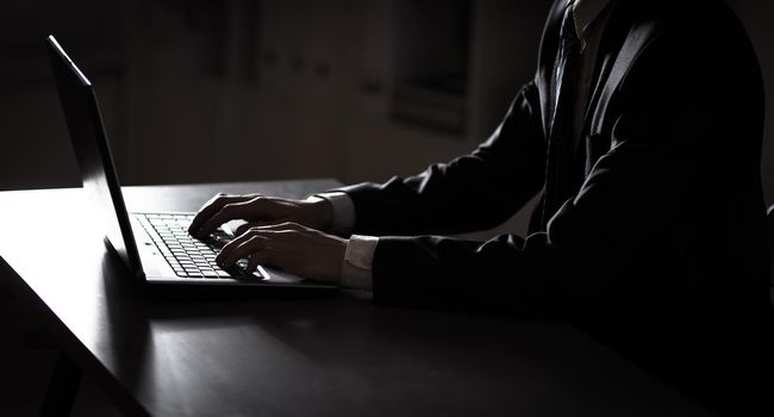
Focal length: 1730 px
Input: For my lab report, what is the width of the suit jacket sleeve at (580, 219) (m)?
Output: 0.20 metres, roughly.
